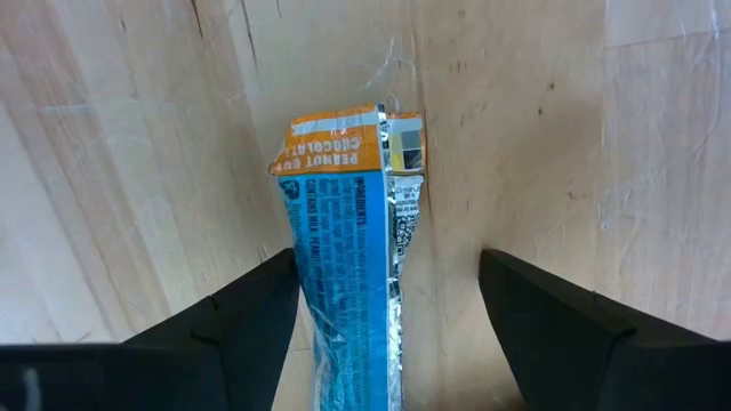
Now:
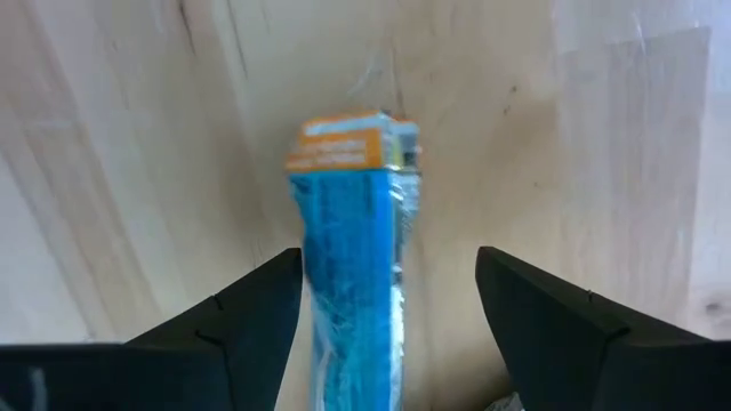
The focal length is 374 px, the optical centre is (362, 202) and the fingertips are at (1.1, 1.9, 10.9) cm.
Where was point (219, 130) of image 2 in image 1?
[226, 121]
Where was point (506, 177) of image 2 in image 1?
[537, 185]
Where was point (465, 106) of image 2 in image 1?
[494, 103]
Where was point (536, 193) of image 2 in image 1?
[570, 204]
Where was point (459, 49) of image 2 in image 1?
[492, 36]
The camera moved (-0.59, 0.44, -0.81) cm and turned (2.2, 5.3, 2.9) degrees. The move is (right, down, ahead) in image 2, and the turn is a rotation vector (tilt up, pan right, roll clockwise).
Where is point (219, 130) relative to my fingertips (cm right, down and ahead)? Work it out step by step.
Match in image 1: (226, 121)
Lens distortion: small
Corrected for the turn = (226, 121) rotated by (-2.2, -5.3, -2.9) degrees = (183, 141)
Shift in x = 183 − 219 = -36 px
Pixels from centre = 183 − 362 = -179 px
Depth = (focal length × move right − pixels from centre × move ahead) ÷ shift = (374 × (-0.59) − (-179) × (-0.81)) ÷ (-36) = (-220.66 − 144.99) ÷ (-36) = -365.65 ÷ (-36) = 10.2 cm
Right of the camera = (x − centre x) × depth ÷ focal length = (219 − 362) × 10.2 ÷ 374 = -3.9 cm
Down from the camera = (y − centre y) × depth ÷ focal length = (130 − 202) × 10.2 ÷ 374 = -2.0 cm
Offset = (right, down, depth) − fingertips = (-3.9, -2.0, 10.2) − (1.1, 1.9, 10.9) = (-5.0, -3.9, -0.7) cm
Is that point where the fingertips would close? no
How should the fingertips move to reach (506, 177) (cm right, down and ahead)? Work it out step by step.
Match in image 1: (537, 185)
Lens distortion: small
Corrected for the turn = (537, 185) rotated by (-2.2, -5.3, -2.9) degrees = (496, 192)
Shift in y = 192 − 177 = 15 px
Pixels from centre = 192 − 202 = -10 px
Depth = (focal length × move down − pixels from centre × move ahead) ÷ shift = (374 × 0.44 − (-10) × (-0.81)) ÷ 15 = (164.56 − 8.1) ÷ 15 = 156.46 ÷ 15 = 10.4 cm
Right of the camera = (x − centre x) × depth ÷ focal length = (506 − 362) × 10.4 ÷ 374 = 4.0 cm
Down from the camera = (y − centre y) × depth ÷ focal length = (177 − 202) × 10.4 ÷ 374 = -0.7 cm
Offset = (right, down, depth) − fingertips = (4.0, -0.7, 10.4) − (1.1, 1.9, 10.9) = (2.9, -2.6, -0.5) cm
Is that point where the fingertips would close? no
